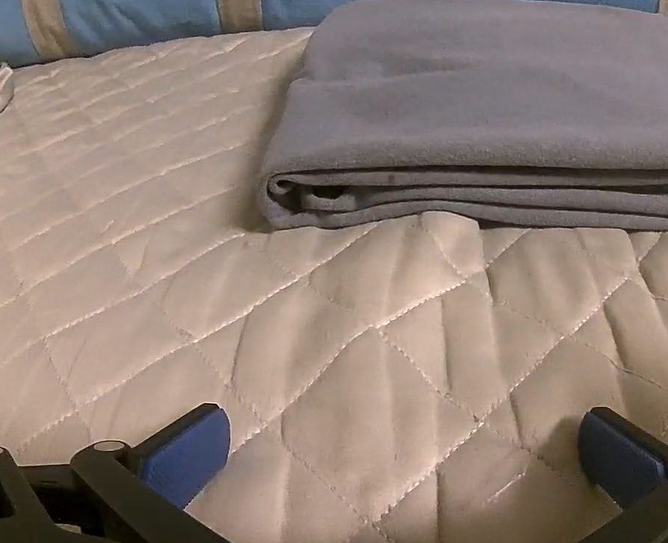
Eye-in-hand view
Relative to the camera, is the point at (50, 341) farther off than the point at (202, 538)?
yes
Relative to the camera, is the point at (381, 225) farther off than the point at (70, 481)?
yes
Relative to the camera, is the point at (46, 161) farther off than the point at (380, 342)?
yes
